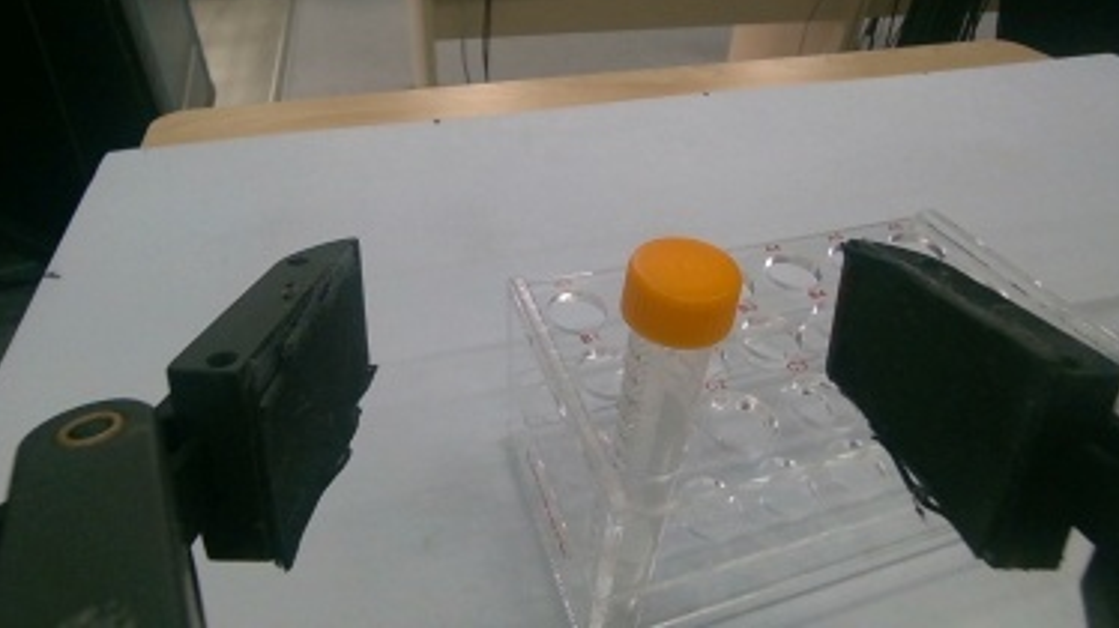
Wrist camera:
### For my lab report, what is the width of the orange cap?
About 1.9 cm.

